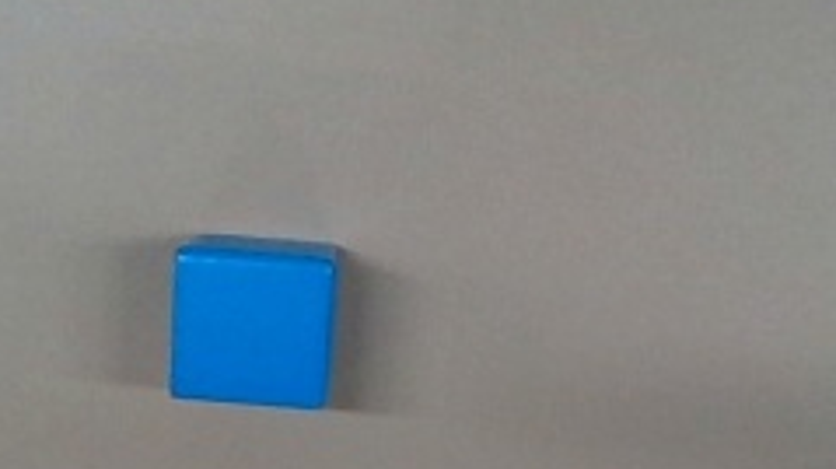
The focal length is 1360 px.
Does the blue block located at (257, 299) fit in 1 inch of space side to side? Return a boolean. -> false
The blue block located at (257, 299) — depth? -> approximately 43.0 centimetres
